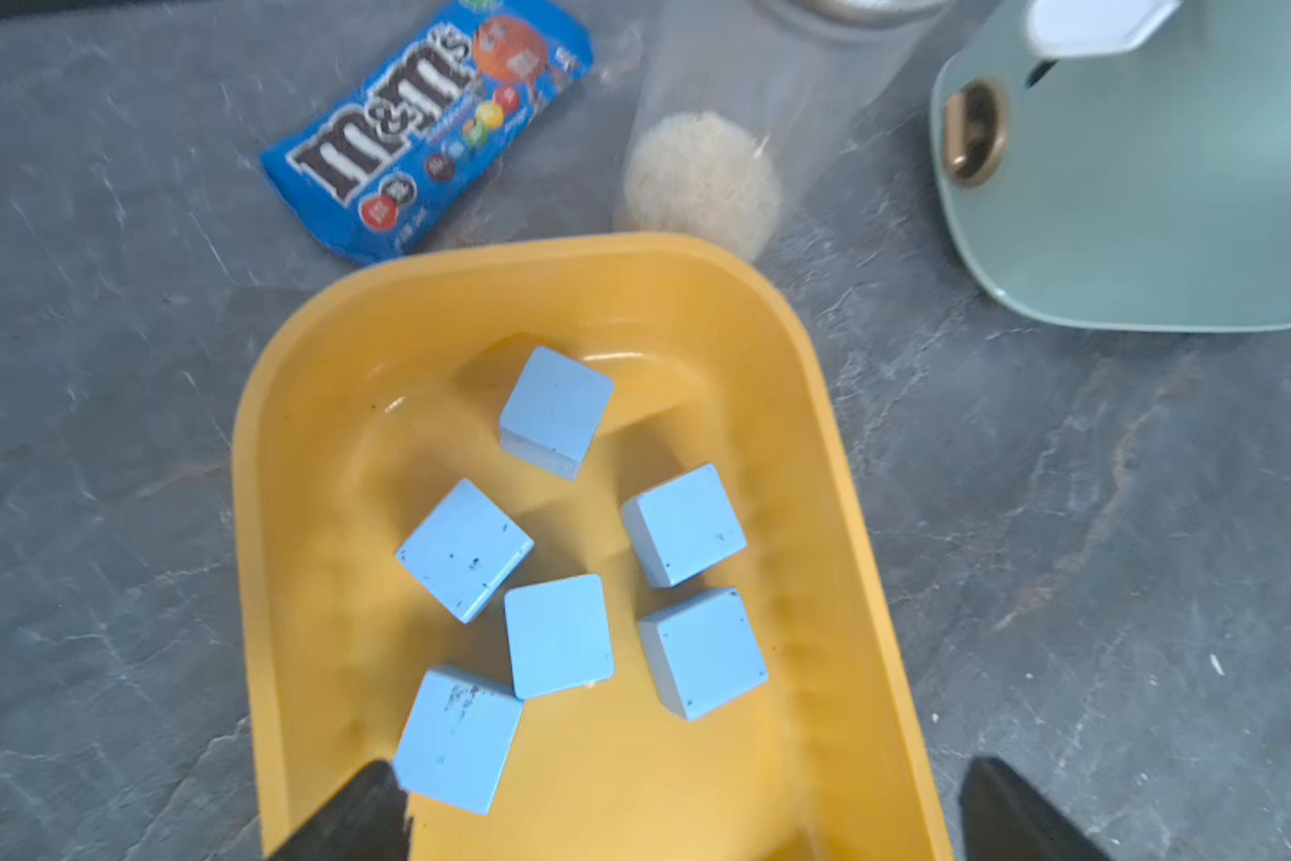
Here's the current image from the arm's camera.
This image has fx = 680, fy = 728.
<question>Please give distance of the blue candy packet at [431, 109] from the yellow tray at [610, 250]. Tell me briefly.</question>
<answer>11.4 centimeters</answer>
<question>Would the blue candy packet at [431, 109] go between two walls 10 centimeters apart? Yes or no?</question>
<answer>Yes</answer>
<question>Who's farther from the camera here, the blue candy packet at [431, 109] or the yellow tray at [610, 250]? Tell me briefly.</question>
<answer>The more distant is the blue candy packet.</answer>
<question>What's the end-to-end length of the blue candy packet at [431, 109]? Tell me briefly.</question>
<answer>It measures roughly 13.3 centimeters.</answer>
